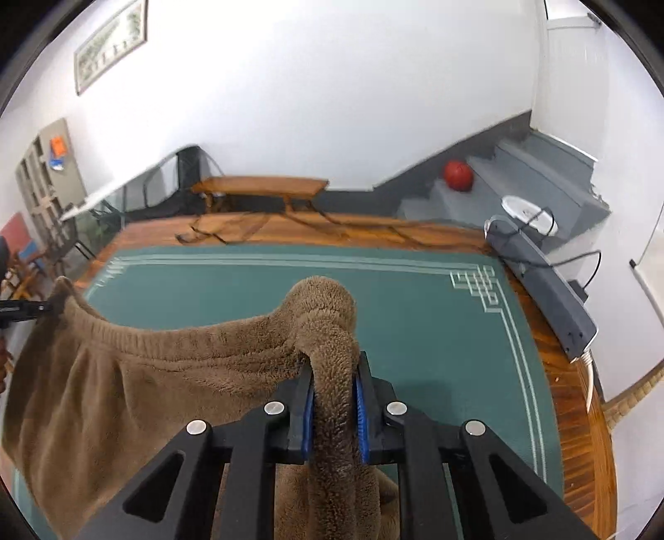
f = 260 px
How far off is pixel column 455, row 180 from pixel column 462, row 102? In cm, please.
60.1 cm
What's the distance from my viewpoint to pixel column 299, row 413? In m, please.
0.073 m
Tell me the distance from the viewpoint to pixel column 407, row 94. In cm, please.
126.7 cm
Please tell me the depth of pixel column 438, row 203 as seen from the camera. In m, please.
1.582 m
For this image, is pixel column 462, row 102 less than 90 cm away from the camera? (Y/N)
N
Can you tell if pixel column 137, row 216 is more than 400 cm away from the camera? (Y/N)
N
